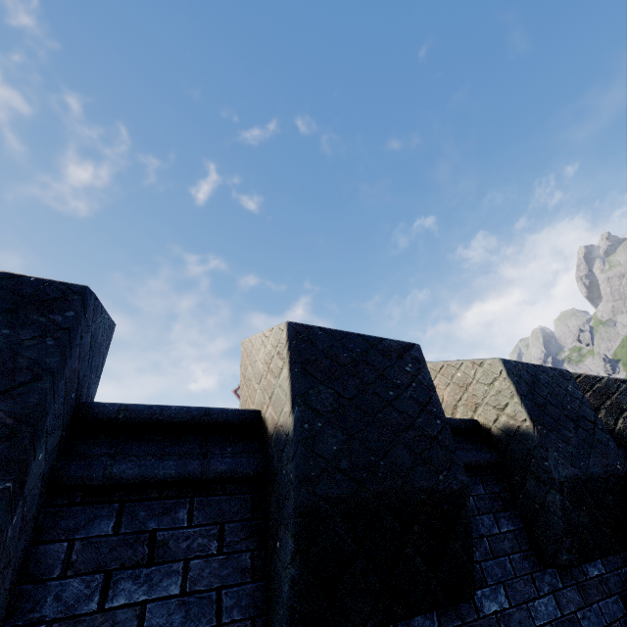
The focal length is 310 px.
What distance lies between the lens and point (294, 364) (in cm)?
213

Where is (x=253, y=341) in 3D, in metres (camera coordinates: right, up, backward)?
(-0.58, -0.27, -3.00)

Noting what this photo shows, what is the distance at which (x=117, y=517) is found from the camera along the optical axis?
5.58 feet

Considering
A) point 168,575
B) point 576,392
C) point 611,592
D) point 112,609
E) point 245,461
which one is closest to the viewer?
point 112,609

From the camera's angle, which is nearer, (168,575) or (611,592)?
(168,575)

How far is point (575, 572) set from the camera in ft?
9.45

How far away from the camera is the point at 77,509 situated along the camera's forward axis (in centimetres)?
165

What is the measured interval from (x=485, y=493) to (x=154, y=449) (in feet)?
9.48

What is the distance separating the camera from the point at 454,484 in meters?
2.18

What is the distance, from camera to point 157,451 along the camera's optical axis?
6.40 ft

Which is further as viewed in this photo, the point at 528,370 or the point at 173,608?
the point at 528,370

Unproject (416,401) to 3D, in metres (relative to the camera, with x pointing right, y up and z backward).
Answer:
(0.81, -0.69, -2.46)

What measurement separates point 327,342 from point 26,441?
172cm

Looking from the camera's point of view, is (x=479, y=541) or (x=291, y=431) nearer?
(x=291, y=431)

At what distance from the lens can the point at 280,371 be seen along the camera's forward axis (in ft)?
7.25

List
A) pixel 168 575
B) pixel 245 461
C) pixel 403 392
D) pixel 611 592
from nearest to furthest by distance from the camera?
pixel 168 575, pixel 245 461, pixel 403 392, pixel 611 592

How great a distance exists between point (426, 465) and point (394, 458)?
27 centimetres

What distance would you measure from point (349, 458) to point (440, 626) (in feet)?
4.57

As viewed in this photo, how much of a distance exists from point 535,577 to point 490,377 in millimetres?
1724

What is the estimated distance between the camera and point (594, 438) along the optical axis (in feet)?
10.8

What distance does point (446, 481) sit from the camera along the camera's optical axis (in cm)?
216

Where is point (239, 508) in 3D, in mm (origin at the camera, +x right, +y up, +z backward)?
(-467, -1233, -1979)

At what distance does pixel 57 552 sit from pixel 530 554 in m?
3.53
